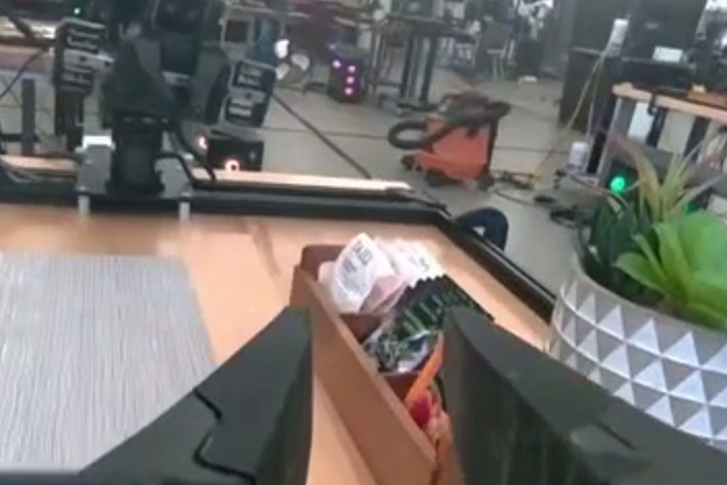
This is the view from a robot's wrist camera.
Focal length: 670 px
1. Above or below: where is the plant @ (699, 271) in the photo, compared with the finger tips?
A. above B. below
A. above
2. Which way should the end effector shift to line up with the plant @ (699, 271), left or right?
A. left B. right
B. right
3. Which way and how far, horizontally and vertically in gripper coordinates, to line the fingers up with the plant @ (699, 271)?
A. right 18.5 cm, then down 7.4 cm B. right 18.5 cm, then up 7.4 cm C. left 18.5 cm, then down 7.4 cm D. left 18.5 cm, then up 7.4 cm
A. right 18.5 cm, then down 7.4 cm
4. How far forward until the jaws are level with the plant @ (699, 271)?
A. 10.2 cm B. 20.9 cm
B. 20.9 cm
